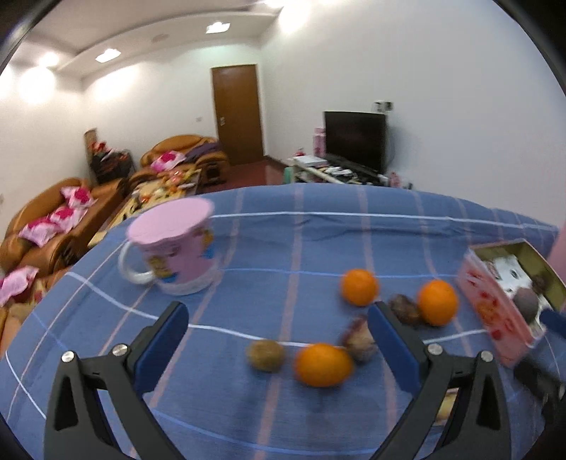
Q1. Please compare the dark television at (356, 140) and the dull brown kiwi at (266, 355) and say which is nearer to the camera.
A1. dull brown kiwi

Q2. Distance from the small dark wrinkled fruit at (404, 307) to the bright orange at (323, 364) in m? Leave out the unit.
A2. 0.09

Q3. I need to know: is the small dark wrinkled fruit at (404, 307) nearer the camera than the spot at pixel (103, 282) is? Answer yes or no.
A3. Yes.

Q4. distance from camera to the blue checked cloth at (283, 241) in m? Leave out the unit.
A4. 0.29

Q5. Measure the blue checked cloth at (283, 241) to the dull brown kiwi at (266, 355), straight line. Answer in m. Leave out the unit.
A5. 0.17

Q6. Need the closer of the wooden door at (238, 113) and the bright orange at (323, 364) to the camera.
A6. bright orange

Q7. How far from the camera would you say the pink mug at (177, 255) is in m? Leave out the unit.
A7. 0.20

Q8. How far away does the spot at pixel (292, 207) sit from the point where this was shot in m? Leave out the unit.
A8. 0.30

